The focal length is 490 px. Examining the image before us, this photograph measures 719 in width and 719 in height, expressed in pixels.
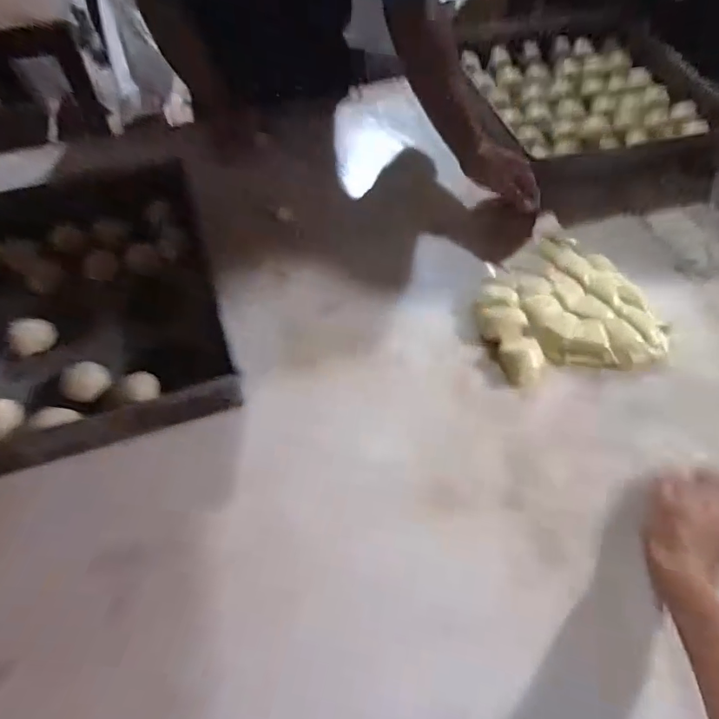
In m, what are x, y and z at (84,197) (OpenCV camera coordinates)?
(-0.380, -0.224, 0.679)

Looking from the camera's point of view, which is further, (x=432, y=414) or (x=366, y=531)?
(x=432, y=414)

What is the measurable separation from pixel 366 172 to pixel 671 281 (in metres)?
0.49

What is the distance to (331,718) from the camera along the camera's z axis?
0.43 meters

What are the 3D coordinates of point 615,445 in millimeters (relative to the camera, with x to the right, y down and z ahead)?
(286, 97, 550)

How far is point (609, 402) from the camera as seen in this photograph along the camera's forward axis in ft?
1.92

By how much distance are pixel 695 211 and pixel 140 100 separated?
2.36 metres

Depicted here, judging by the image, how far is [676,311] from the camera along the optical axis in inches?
25.92

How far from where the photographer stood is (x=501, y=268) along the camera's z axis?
0.68 metres

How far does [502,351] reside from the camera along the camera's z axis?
0.60m

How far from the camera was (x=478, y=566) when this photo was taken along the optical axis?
1.572 ft

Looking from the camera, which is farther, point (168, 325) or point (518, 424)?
point (168, 325)

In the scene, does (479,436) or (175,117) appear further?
(175,117)

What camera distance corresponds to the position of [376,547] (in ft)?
1.68

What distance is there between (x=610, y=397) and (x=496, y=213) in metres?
0.30

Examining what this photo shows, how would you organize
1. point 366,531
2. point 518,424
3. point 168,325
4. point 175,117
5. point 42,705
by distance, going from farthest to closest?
point 175,117
point 168,325
point 518,424
point 366,531
point 42,705

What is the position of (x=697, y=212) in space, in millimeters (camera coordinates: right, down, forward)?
(534, -232, 775)

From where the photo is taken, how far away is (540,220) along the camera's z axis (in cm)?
72.5

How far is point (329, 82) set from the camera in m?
1.07

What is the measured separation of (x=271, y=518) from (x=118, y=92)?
7.934 feet

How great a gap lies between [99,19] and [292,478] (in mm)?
2413

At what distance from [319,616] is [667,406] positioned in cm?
45.3

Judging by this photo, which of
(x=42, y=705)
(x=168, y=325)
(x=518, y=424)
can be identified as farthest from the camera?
(x=168, y=325)
